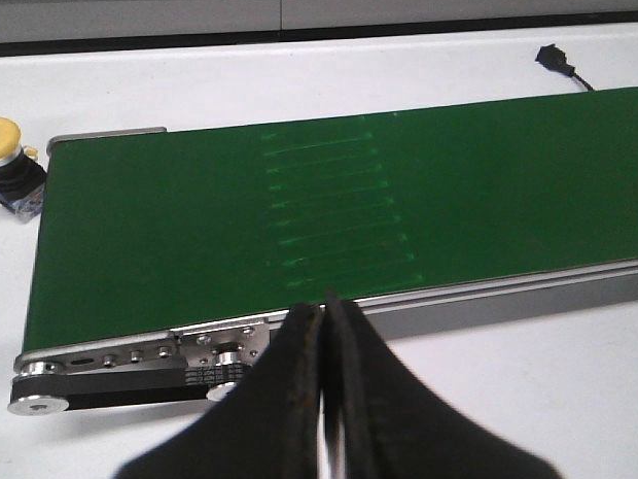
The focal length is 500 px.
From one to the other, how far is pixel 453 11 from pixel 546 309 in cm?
34.4

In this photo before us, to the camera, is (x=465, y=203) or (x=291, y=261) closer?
(x=291, y=261)

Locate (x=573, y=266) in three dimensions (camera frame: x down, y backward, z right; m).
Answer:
(0.016, -0.316, 0.158)

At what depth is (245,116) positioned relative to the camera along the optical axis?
46.6 cm

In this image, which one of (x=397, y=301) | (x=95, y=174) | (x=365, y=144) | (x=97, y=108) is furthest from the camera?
(x=97, y=108)

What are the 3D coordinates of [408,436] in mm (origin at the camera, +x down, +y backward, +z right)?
(24, -64, 11)

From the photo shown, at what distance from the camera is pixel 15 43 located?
1.627 feet

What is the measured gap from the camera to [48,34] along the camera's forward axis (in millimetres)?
493

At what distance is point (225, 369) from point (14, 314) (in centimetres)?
16.7

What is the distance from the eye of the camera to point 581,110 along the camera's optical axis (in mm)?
391

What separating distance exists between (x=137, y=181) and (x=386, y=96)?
0.873ft

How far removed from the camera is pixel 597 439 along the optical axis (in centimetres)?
33.0

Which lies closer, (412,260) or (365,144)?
(412,260)

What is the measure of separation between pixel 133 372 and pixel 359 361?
0.225 meters

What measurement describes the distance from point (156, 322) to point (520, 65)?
453mm

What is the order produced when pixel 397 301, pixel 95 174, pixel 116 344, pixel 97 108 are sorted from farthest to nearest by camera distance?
1. pixel 97 108
2. pixel 95 174
3. pixel 397 301
4. pixel 116 344

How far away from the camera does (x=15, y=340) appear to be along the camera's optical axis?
342 mm

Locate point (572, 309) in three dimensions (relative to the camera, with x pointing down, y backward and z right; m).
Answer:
(0.052, -0.379, 0.188)

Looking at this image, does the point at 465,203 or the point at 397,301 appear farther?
the point at 465,203

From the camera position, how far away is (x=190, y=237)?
311 millimetres

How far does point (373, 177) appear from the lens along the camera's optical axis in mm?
344

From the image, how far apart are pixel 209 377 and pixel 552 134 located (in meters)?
0.295

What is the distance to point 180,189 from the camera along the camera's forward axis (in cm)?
33.0
